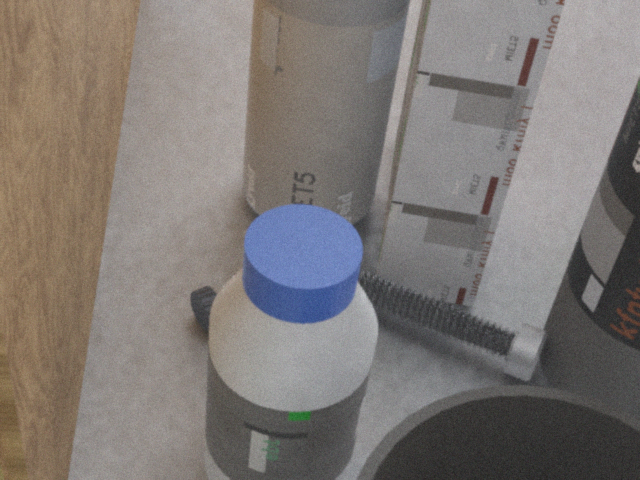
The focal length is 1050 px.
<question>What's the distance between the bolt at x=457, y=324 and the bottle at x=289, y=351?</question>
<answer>They're about 113 mm apart.</answer>
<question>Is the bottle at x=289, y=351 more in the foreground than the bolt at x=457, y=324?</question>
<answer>Yes</answer>
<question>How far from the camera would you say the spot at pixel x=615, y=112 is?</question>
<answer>About 482 mm from the camera.</answer>
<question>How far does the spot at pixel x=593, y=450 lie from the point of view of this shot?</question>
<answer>Around 251 mm.</answer>
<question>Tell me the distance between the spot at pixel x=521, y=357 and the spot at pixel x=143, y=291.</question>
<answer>It's about 135 mm.</answer>
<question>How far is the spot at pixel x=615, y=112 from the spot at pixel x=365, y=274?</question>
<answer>Close to 176 mm.</answer>
